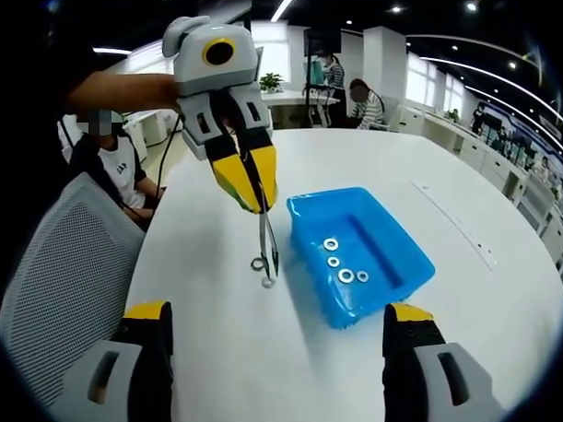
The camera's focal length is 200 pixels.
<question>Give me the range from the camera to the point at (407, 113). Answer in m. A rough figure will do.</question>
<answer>2.50</answer>
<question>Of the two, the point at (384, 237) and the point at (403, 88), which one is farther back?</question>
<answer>point at (403, 88)</answer>
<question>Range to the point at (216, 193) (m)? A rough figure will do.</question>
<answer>0.37</answer>
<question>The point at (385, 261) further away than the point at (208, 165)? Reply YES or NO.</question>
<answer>NO</answer>
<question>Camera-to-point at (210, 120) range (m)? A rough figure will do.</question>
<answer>0.14</answer>
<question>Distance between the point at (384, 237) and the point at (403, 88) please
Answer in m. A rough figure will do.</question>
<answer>5.03</answer>
